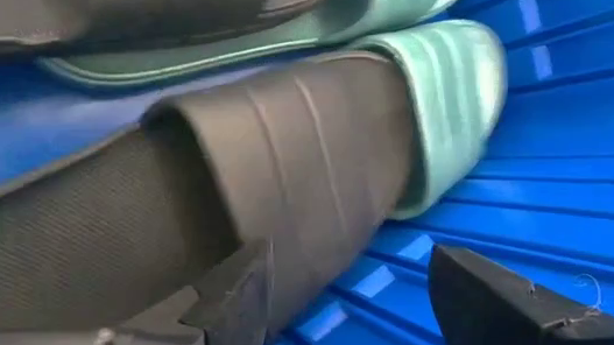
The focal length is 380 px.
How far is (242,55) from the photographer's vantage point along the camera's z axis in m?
0.190

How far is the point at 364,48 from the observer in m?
0.199

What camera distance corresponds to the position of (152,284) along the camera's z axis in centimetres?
13.0

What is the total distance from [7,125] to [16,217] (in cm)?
7.0

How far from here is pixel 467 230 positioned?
198 mm

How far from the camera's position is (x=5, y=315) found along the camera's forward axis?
0.361 feet

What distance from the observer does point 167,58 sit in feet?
0.574

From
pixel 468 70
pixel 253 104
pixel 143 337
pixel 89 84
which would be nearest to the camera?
pixel 143 337

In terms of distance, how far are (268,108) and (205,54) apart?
0.196ft

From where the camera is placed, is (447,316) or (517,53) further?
(517,53)

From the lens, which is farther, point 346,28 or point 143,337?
point 346,28

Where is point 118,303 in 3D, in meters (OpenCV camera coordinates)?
(-0.063, 0.044, 0.125)

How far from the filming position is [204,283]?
0.244 ft

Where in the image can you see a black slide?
(290,161)

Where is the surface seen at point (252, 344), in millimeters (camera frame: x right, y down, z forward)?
(-12, 37, 81)

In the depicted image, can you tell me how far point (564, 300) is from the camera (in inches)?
2.59

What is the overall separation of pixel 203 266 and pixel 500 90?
0.727ft

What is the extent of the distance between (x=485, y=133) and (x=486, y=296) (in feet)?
0.639

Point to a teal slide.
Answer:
[452, 103]
